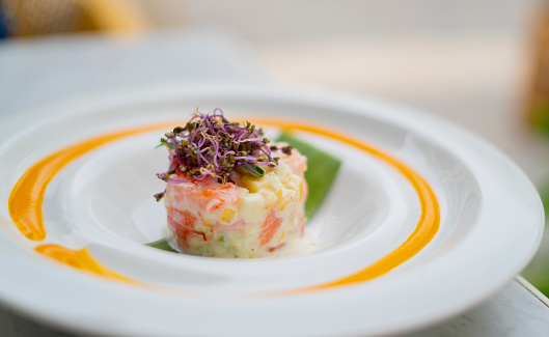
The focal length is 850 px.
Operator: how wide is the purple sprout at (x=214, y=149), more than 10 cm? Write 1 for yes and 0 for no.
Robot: 0
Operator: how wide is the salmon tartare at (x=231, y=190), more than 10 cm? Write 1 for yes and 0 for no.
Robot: 0
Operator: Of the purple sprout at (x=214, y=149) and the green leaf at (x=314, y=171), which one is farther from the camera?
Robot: The green leaf
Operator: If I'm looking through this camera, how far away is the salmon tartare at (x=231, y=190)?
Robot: Approx. 38.7 cm
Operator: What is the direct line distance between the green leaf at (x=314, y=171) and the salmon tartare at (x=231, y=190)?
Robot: Approx. 9.4 cm
